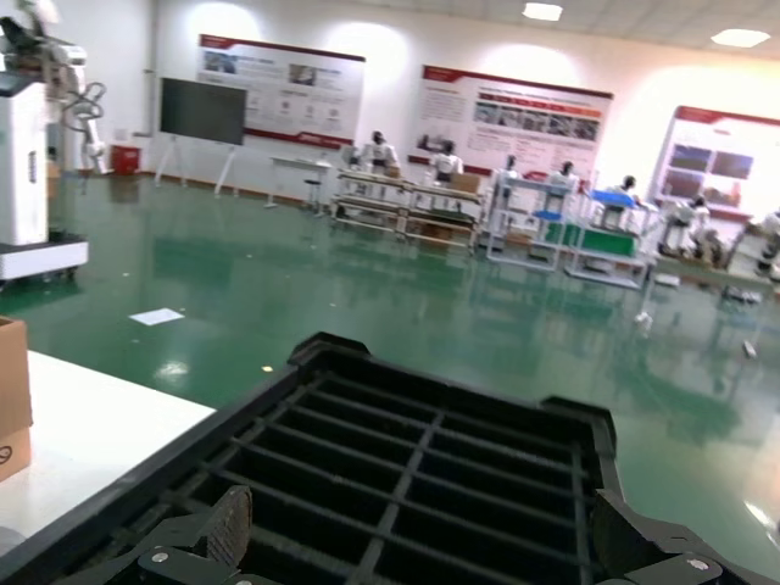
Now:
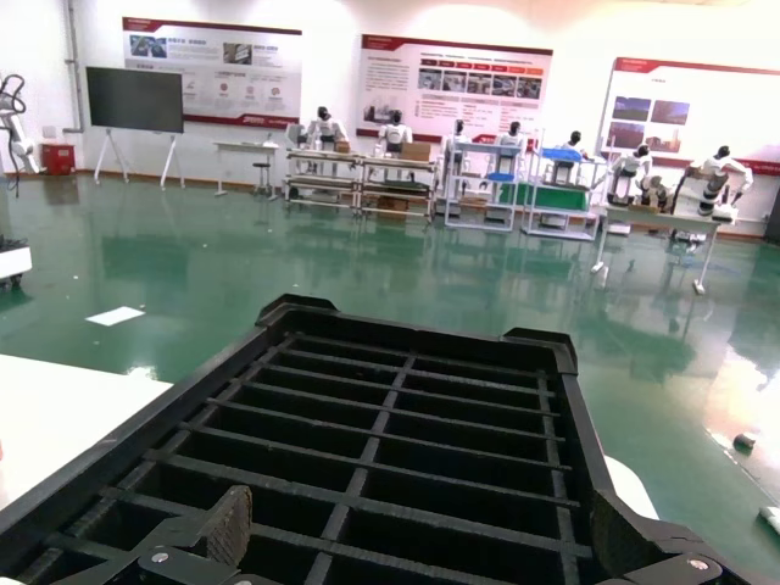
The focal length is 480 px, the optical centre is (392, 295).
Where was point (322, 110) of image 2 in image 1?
[377, 134]
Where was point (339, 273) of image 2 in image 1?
[376, 295]
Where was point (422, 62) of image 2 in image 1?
[479, 96]
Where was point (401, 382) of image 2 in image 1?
[428, 440]
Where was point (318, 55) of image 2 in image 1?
[379, 81]
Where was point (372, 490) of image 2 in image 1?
[385, 568]
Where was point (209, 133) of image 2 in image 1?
[266, 147]
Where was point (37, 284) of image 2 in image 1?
[89, 278]
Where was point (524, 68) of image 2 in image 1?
[582, 110]
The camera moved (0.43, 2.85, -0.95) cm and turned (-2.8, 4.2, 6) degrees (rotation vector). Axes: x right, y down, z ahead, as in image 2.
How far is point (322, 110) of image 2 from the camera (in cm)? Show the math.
Same point in image 1: (377, 134)
Lens distortion: small
Without the rotation = (377, 134) rotated by (2.8, -4.2, -6) degrees = (323, 111)
Shift in x = 323 - 322 = 1 px, too small to triangulate
Estimated depth ≈ 614.4 cm
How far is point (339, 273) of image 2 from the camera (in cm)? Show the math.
Same point in image 1: (376, 295)
Lens distortion: small
Without the rotation = (376, 295) rotated by (2.8, -4.2, -6) degrees = (340, 275)
Shift in y = 275 - 273 = 2 px, too small to triangulate
Estimated depth ≈ 370.3 cm
